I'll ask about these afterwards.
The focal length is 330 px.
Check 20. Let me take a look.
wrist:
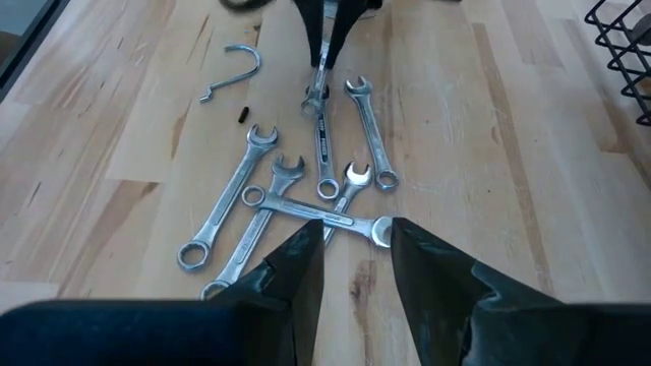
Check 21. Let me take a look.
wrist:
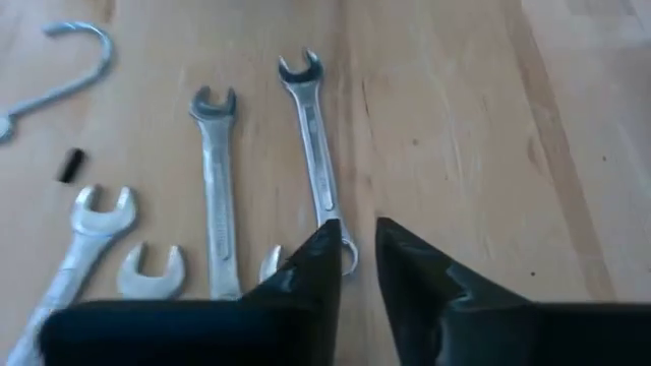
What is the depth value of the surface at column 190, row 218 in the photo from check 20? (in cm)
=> 22.3
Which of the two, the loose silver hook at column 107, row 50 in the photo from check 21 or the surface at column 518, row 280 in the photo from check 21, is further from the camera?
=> loose silver hook at column 107, row 50 in the photo from check 21
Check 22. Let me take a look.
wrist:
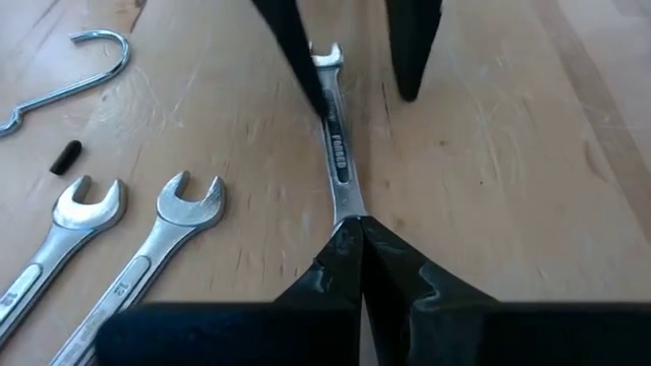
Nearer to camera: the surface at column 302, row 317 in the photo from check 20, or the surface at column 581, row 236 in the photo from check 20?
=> surface at column 302, row 317 in the photo from check 20
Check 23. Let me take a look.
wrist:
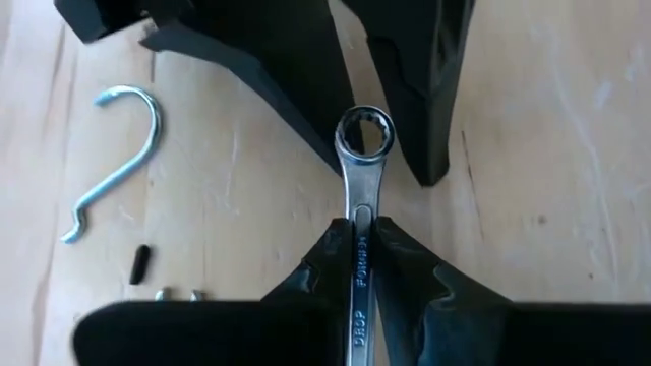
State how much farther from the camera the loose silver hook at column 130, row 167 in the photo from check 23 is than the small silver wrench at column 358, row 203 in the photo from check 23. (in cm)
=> 4.3
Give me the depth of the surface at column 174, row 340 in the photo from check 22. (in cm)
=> 3.4
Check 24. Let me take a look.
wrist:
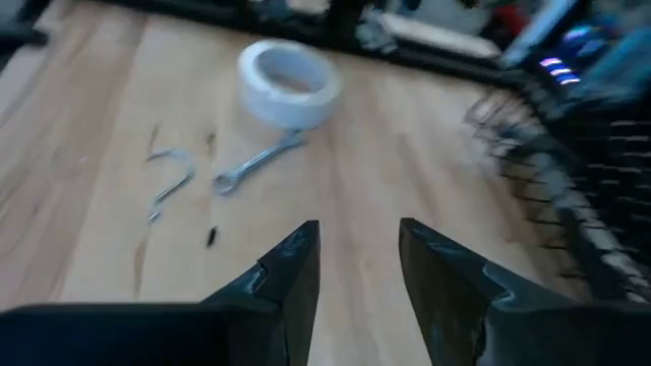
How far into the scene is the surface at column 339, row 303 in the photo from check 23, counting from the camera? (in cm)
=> 6.2
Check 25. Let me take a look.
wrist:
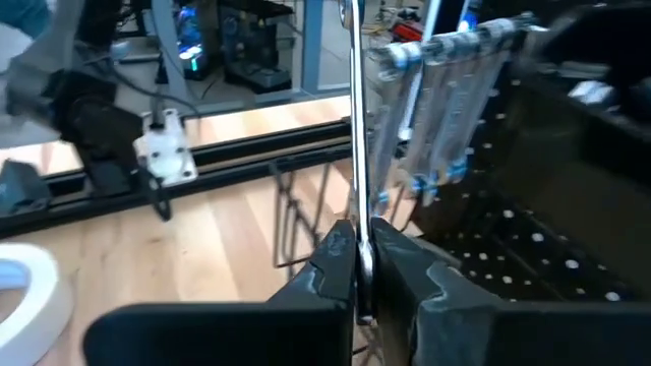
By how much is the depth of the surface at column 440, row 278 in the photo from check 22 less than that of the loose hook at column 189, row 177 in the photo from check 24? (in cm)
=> 22.3
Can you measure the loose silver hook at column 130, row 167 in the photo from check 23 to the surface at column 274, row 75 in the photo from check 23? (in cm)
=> 9.2
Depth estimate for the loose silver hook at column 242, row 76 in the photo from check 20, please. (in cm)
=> 28.6
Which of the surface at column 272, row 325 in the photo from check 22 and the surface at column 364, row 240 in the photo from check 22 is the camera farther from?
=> surface at column 364, row 240 in the photo from check 22
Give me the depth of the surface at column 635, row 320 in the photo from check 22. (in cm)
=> 3.4
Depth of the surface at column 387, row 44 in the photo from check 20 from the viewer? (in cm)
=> 32.4
